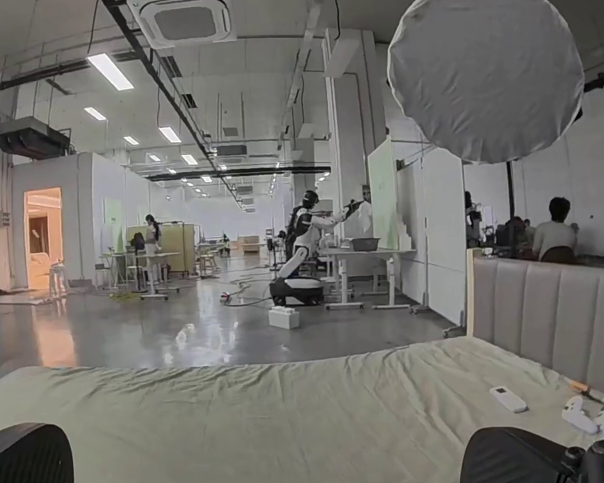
[INFO] the spot at (17,277) observed depth (meters): 5.73
[INFO] the spot at (384,357) observed depth (meters): 1.26
[INFO] the spot at (142,47) observed depth (meters): 4.05
[INFO] the spot at (73,189) observed depth (meters): 6.22
